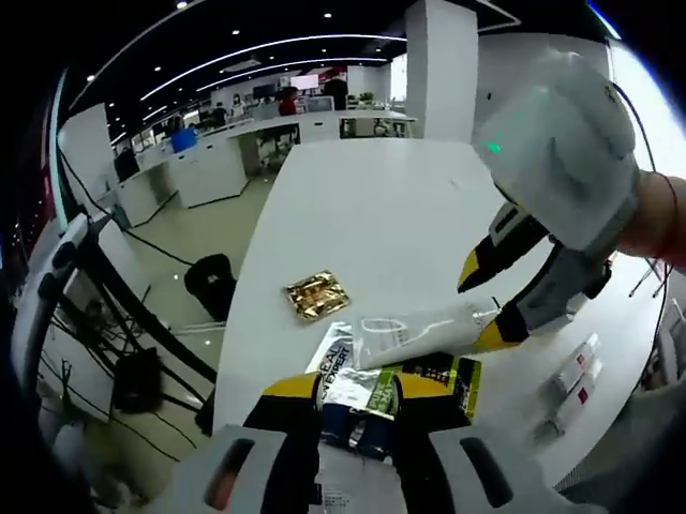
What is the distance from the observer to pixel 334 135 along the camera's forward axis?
1.990 metres

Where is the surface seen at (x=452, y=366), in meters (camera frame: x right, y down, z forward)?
(0.095, 0.092, 0.188)

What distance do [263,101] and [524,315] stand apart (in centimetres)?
548.8

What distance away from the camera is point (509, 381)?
0.168 m

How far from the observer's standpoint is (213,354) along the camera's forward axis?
0.986 m

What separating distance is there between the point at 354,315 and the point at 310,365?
73 mm

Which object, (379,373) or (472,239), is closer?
(379,373)

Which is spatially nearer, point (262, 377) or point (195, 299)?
point (262, 377)

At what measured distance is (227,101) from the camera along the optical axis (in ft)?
11.095

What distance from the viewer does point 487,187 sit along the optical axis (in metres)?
0.501

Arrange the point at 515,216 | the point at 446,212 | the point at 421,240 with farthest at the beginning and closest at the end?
1. the point at 446,212
2. the point at 421,240
3. the point at 515,216

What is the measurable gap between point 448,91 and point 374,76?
3.095 metres

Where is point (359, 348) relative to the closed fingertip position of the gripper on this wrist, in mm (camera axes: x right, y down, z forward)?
(8, 23, 82)

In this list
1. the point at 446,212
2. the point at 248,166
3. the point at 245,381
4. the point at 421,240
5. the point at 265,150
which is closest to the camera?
the point at 245,381

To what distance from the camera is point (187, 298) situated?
122.9 cm

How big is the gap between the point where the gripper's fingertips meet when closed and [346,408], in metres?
0.076

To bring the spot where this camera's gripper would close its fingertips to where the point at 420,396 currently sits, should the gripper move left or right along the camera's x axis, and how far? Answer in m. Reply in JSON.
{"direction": "right", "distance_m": 0.029}

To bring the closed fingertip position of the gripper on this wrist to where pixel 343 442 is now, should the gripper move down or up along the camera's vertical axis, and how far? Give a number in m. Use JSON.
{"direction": "down", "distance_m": 0.086}

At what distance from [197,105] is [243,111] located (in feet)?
4.177

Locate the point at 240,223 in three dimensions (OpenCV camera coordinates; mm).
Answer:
(-1020, -429, 1835)

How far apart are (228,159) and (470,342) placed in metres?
2.626

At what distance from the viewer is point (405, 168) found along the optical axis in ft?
1.898

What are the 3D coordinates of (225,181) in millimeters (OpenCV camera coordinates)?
(-1449, -1011, 2127)

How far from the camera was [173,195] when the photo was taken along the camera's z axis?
2.535 m

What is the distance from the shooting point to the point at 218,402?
0.535 feet

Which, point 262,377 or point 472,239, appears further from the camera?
point 472,239

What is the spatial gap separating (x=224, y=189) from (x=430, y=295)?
267.3 centimetres
